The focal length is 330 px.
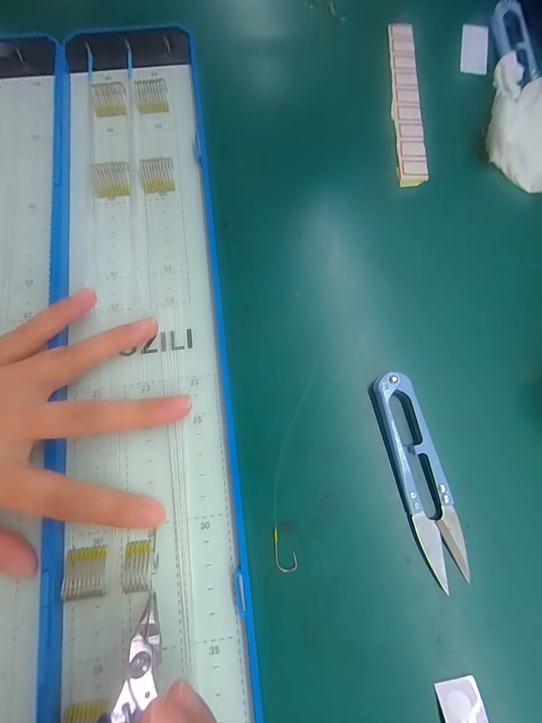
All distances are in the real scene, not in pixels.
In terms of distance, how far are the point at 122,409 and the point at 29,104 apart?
0.23 metres

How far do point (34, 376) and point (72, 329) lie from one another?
3.4 centimetres

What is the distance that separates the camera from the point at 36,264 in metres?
0.19

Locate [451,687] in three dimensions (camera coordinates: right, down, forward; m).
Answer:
(0.081, 0.146, 0.148)

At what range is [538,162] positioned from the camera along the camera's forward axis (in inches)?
8.11

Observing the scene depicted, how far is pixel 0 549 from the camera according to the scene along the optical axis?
147mm

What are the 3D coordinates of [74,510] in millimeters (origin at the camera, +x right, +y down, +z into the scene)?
(-86, 65, 144)

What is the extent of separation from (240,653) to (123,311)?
0.581 ft

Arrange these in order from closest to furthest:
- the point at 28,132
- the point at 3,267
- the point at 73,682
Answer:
the point at 73,682 < the point at 3,267 < the point at 28,132

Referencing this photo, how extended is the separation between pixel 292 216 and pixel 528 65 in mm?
345

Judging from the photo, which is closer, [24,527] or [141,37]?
[24,527]

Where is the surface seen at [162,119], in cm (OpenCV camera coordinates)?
(-7.1, -15.7, 21.4)

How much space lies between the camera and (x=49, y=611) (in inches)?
5.69

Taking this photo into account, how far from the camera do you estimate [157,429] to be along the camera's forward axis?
0.17 meters

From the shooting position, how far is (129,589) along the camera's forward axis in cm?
15.0

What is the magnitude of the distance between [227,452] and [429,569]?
11.3 centimetres

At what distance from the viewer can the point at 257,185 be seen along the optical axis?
0.51m

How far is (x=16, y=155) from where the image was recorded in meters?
0.21

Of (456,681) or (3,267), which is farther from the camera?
(3,267)

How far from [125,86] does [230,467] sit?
254 mm

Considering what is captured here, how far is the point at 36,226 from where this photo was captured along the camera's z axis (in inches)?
7.81

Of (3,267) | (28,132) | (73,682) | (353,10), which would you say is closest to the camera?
(73,682)

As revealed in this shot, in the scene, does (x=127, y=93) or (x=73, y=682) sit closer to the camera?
(x=73, y=682)
